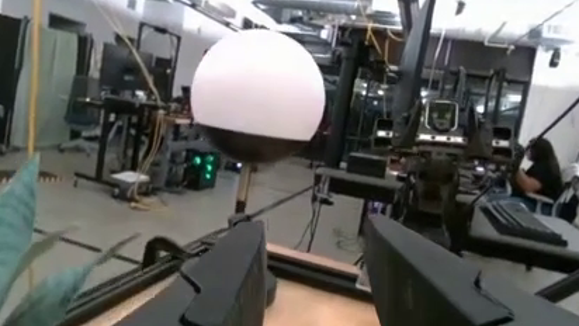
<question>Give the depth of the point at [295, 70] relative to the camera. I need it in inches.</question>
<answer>25.4 in</answer>
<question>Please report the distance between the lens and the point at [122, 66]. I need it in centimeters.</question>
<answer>491.4 cm</answer>
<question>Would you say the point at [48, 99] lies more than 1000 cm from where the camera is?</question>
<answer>No</answer>
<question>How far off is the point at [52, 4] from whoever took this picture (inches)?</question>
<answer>218.3 in</answer>
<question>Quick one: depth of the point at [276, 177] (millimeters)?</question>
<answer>6419 mm</answer>
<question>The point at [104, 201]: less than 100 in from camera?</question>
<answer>No</answer>
